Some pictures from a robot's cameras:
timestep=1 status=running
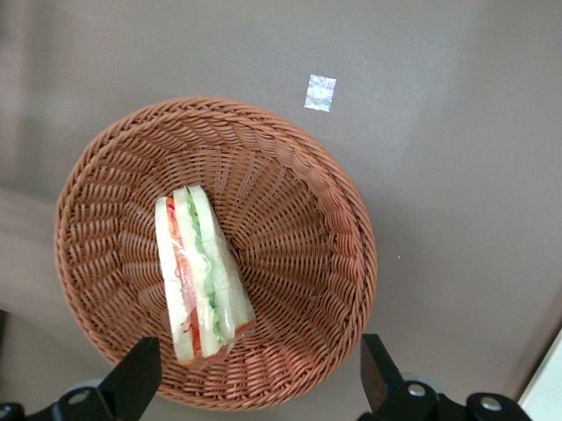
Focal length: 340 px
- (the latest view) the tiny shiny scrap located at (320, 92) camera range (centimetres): 31.7
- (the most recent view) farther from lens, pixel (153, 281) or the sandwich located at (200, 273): pixel (153, 281)
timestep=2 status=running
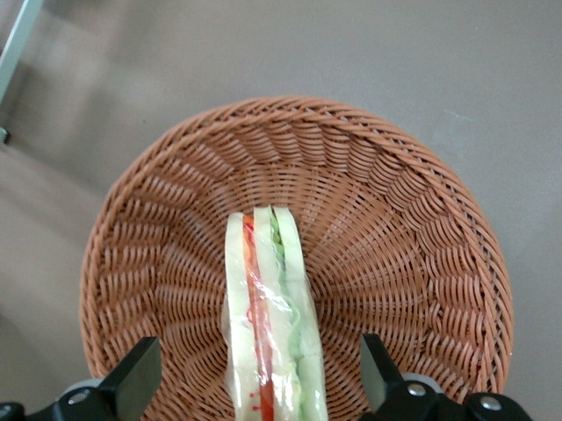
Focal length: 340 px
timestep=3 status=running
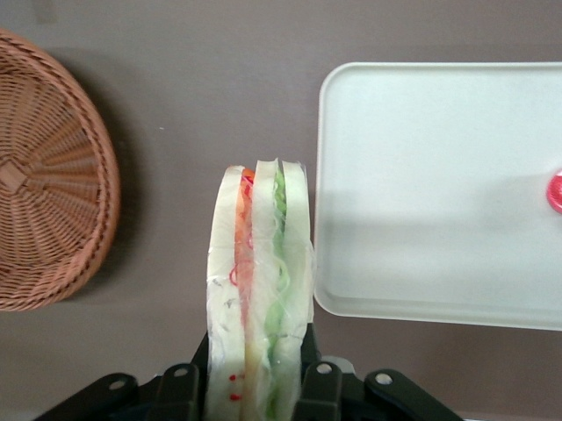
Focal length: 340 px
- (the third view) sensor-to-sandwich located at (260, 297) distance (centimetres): 12.3
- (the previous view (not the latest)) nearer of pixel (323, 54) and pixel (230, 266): pixel (230, 266)
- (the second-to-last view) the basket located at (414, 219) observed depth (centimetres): 24.9
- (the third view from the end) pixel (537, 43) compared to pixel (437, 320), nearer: pixel (537, 43)
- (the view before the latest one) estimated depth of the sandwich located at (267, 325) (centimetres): 19.1
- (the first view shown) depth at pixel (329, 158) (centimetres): 27.1
